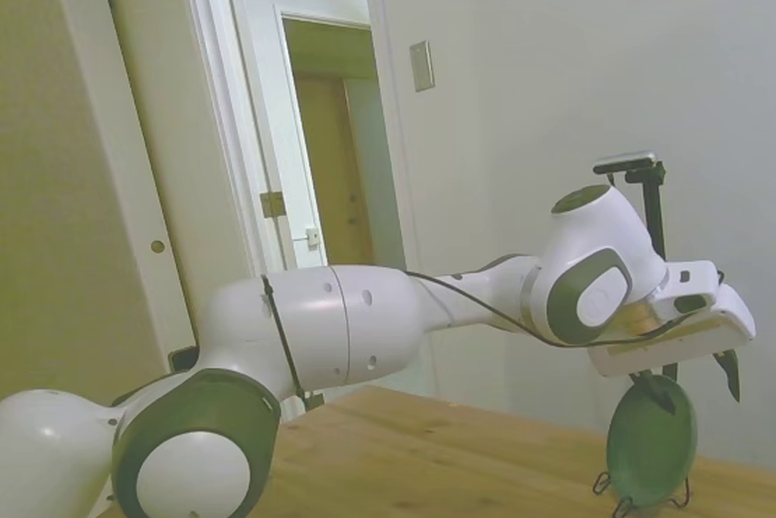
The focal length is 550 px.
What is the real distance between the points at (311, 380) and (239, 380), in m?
0.067
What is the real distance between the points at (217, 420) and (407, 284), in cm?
19.9
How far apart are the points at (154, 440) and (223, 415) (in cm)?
4.4
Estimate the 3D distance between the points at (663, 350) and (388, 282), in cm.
38.4
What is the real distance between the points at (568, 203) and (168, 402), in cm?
42.3
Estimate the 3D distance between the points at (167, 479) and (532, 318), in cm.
37.4
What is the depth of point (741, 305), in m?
0.619
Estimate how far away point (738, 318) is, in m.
0.613
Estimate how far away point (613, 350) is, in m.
0.715
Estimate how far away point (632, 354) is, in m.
0.705
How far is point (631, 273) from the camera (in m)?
0.601
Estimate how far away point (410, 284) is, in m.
0.505
